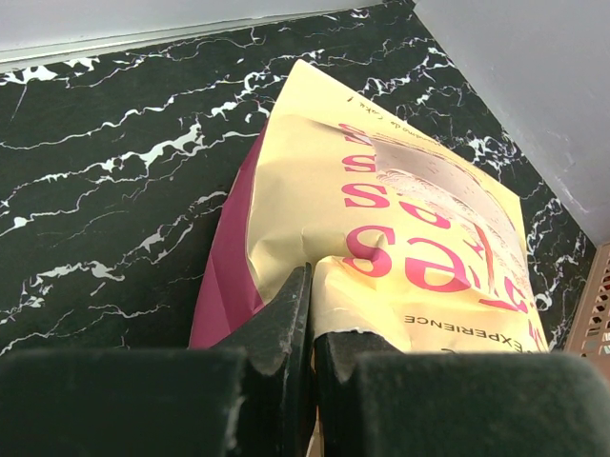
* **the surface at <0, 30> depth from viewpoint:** 31.9 centimeters
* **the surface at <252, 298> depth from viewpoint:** 15.1 centimeters
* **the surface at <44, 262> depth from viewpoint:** 25.8 centimeters
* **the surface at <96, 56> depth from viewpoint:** 33.7 centimeters
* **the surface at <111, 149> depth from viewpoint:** 30.9 centimeters
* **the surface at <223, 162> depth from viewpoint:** 34.9 centimeters
